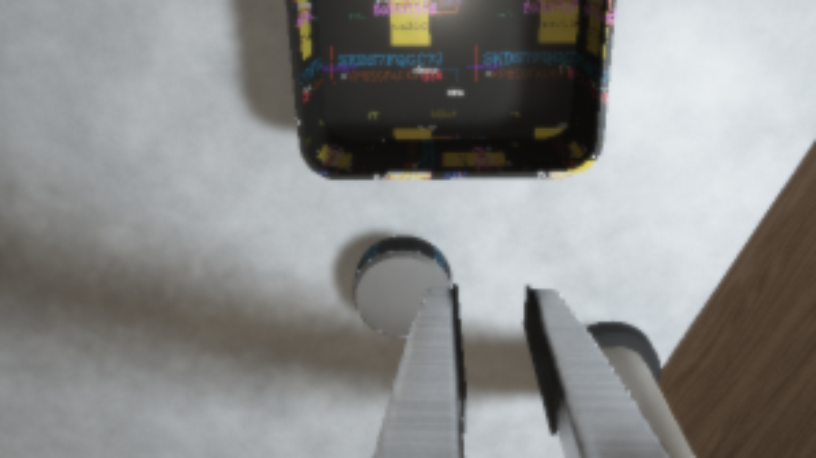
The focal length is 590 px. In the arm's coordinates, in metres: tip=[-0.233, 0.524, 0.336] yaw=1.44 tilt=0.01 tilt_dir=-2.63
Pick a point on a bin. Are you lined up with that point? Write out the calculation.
Bin: at (451, 42)
Where the gripper would land: (448, 49)
Error right in the image ~ 0.002 m
Error up in the image ~ 0.005 m
Image right, in the arm's axes = (cos(yaw), sin(yaw)) = (cos(1.44), sin(1.44)) = (0.130, 0.991)
Image up, in the arm's axes = (-sin(yaw), cos(yaw)) = (-0.991, 0.130)
Move = error right * image right + error up * image up = 0.002 * (0.130, 0.991) + 0.005 * (-0.991, 0.130) = (-0.005, 0.003) m
Target = tip + move = (-0.233, 0.524) + (-0.005, 0.003) = (-0.238, 0.527) m
Length of the move = sqrt((-0.005)**2 + 0.003**2) = 0.006 m
Lined up (within 0.02 m)? 0.006 < 0.02, so yes
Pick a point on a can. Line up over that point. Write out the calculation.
Can: at (397, 282)
Where the gripper would land: (448, 49)
Error right in the image ~ -0.041 m
Error up in the image ~ -0.189 m
Image right, in the arm's axes = (cos(yaw), sin(yaw)) = (cos(1.44), sin(1.44)) = (0.130, 0.991)
Image up, in the arm's axes = (-sin(yaw), cos(yaw)) = (-0.991, 0.130)
Move = error right * image right + error up * image up = -0.041 * (0.130, 0.991) + (-0.189) * (-0.991, 0.130) = (0.182, -0.065) m
Target = tip + move = (-0.233, 0.524) + (0.182, -0.065) = (-0.051, 0.459) m
Length of the move = sqrt(0.182**2 + (-0.065)**2) = 0.193 m
Lined up before moving (within 0.02 m)? 0.193 >= 0.02, so no
